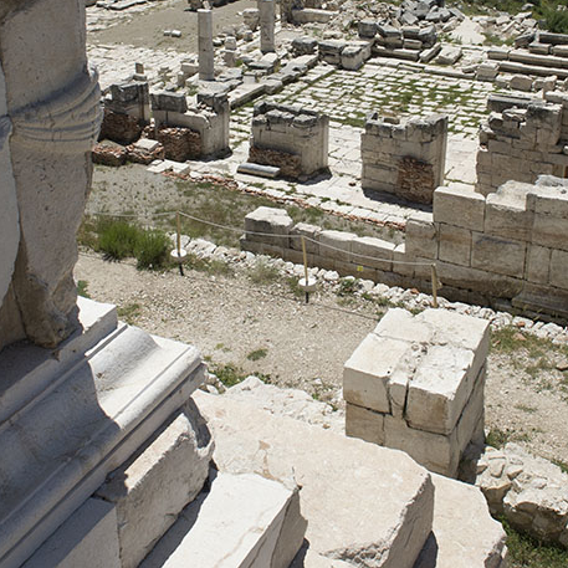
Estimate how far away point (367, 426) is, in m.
6.359
